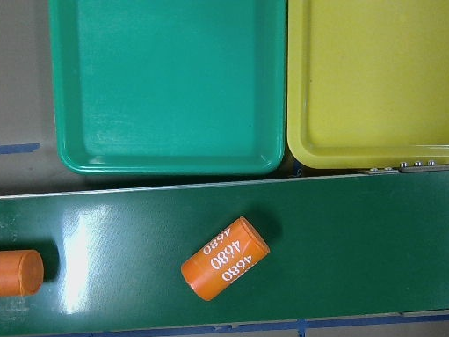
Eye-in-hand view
The orange cylinder near (238, 246) is roughly 45 millimeters across.
Tip to tip, the orange cylinder near (238, 246) measures about 85 millimeters.
